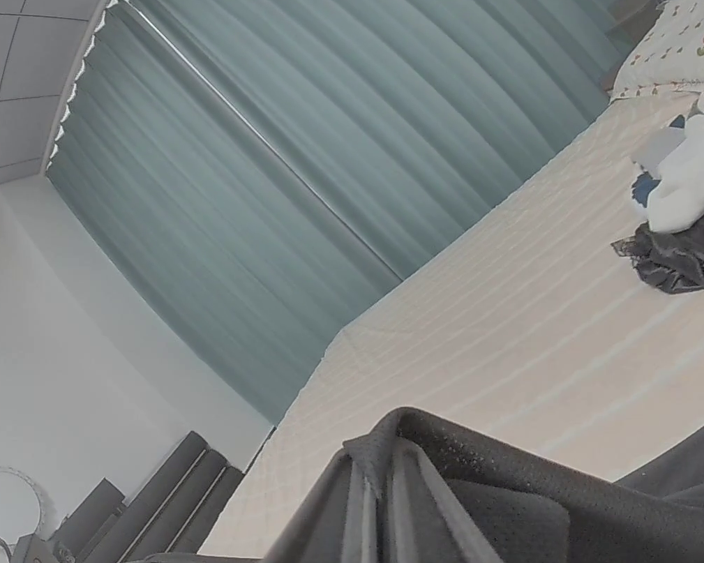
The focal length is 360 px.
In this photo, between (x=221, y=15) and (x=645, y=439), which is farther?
(x=221, y=15)

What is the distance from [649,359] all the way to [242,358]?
250.8 cm

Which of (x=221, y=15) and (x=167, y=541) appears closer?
(x=221, y=15)

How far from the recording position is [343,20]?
1.430 m

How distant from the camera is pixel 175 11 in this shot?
63.34 inches

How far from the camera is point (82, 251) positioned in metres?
2.434

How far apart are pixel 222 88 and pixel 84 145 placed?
1.359 meters

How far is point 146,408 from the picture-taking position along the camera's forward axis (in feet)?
7.342

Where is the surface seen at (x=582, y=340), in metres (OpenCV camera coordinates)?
(0.310, 0.084, 0.433)

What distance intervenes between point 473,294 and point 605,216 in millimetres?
359

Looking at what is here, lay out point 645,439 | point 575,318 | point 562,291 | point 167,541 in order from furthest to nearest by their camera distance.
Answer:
point 167,541, point 562,291, point 575,318, point 645,439

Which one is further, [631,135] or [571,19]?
[571,19]

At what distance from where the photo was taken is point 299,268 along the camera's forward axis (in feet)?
6.737

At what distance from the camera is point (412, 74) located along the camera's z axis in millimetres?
1459

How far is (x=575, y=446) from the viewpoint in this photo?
324mm

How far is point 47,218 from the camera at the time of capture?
2335mm

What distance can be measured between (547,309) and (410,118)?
4.171 ft

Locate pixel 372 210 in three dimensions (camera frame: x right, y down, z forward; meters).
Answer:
(0.101, -0.356, 1.789)

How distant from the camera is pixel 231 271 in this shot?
222.1cm

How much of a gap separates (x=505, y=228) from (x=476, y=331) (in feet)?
1.515

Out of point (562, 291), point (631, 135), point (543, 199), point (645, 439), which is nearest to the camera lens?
point (645, 439)

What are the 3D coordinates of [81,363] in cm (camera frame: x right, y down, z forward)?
(-183.5, 57.3, 210.3)

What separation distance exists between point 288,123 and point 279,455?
4.921ft
